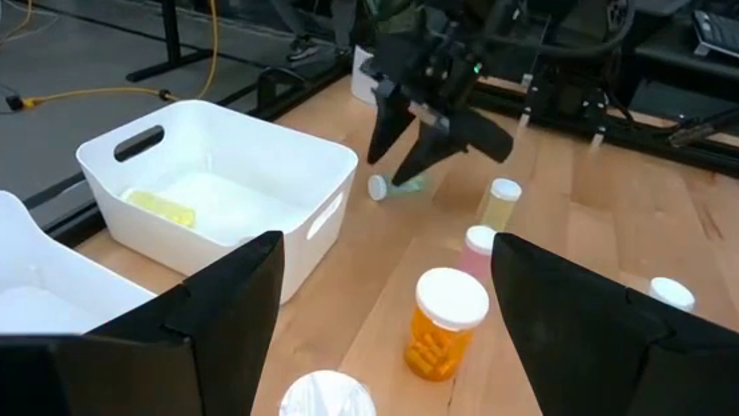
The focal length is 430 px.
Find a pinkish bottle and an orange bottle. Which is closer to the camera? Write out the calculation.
Pinkish bottle: at (474, 260), depth ≈ 32.1 cm
Orange bottle: at (450, 311), depth ≈ 25.3 cm
Depths: 25.3 < 32.1
Closer: orange bottle
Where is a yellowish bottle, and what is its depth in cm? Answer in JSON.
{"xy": [503, 196], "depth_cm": 38.0}
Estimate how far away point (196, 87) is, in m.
2.744
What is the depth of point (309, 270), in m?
0.343
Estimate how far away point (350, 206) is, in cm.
43.7
